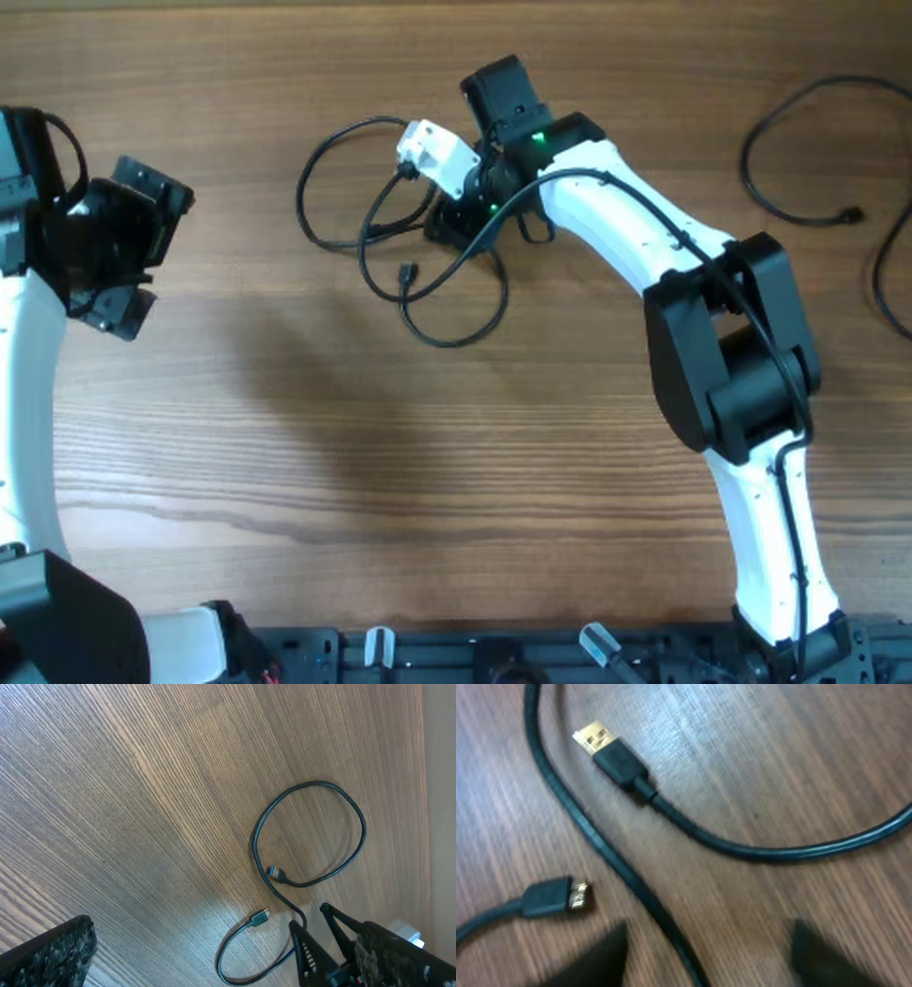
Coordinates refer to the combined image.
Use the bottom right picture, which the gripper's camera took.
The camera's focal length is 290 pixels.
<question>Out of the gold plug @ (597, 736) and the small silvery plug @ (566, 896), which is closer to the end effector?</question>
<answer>small silvery plug</answer>
